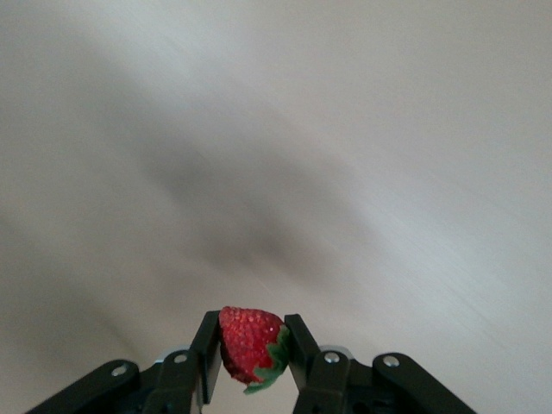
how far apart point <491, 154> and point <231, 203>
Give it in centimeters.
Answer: 17.3 cm
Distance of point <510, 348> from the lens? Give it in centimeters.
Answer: 21.4 cm
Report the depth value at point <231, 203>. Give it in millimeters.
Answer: 236 mm
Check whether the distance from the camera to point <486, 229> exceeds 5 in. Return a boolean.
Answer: true
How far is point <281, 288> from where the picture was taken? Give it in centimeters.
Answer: 23.4 cm
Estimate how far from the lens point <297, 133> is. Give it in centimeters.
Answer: 22.8 cm
